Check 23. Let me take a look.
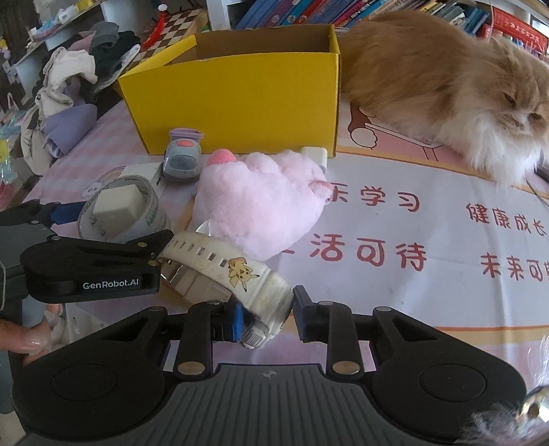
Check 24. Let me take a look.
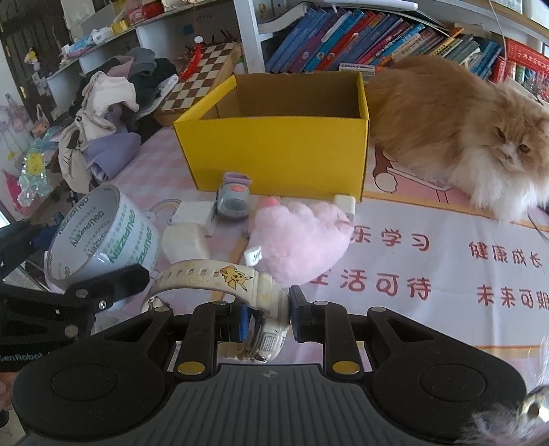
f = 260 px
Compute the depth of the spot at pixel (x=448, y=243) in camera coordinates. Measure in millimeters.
The z-distance from the camera to the spot at pixel (x=448, y=243) is 265 mm.

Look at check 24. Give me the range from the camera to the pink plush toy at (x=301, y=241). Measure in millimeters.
The depth of the pink plush toy at (x=301, y=241) is 212 mm.

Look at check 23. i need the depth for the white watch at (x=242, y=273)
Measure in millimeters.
As far as I can tell, the white watch at (x=242, y=273) is 119 mm from the camera.

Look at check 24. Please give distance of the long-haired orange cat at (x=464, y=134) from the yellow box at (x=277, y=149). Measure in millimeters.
The yellow box at (x=277, y=149) lies at a distance from the long-haired orange cat at (x=464, y=134) of about 271 mm.

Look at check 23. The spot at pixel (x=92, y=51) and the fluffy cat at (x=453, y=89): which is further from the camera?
Ranking the spot at pixel (x=92, y=51) and the fluffy cat at (x=453, y=89) by depth, the farther comes out as the spot at pixel (x=92, y=51).

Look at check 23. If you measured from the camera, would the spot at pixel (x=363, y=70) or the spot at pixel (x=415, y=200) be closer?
Of the spot at pixel (x=363, y=70) and the spot at pixel (x=415, y=200), the one in front from the camera's view is the spot at pixel (x=415, y=200).

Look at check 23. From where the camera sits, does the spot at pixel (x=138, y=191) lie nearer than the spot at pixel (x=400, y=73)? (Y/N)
Y

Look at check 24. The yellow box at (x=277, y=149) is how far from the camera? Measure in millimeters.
The yellow box at (x=277, y=149) appears at a camera distance of 299 mm.

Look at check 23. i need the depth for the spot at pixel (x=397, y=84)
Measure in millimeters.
The spot at pixel (x=397, y=84) appears at a camera distance of 293 mm.

